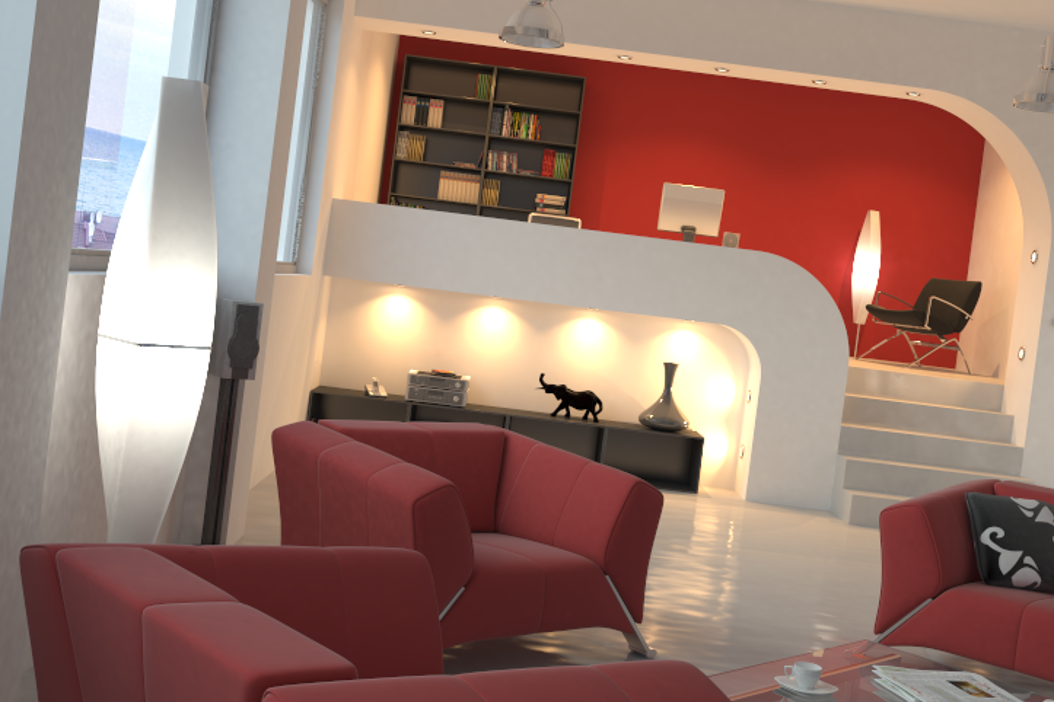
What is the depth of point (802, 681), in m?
3.623
